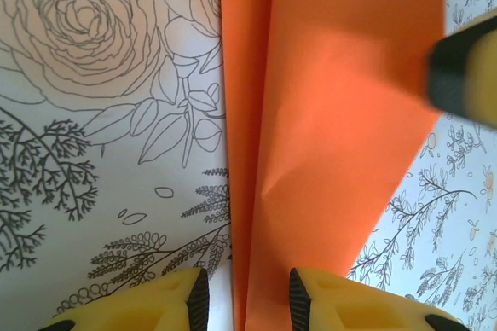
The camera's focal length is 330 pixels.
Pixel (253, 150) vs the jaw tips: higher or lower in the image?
higher
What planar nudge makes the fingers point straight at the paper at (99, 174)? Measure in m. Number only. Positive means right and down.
-0.037, -0.034
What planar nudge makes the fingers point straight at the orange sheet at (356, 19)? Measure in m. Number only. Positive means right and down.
0.029, -0.067
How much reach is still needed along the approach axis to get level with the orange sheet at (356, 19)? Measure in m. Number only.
0.027
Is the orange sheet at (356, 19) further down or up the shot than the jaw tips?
up
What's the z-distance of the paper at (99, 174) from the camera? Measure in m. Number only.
0.080
